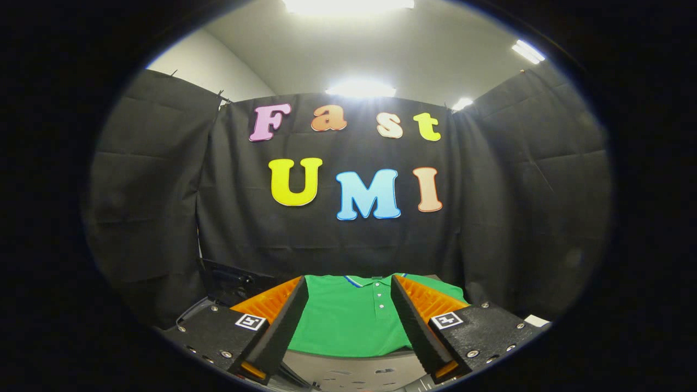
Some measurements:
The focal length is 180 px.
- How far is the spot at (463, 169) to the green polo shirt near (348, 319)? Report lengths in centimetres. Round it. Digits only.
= 108
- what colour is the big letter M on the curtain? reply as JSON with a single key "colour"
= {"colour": "blue"}
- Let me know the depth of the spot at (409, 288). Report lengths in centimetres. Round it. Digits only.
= 12
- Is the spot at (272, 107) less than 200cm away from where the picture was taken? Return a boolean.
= True
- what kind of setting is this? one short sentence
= It's an indoor space with bright ceiling lights, enclosed by black curtains.
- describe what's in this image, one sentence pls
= A fisheye view past two gripper jaws with orange parts shows a green collared shirt laid out in front of a dark curtain with colourful letters spelling "Fast UMI".
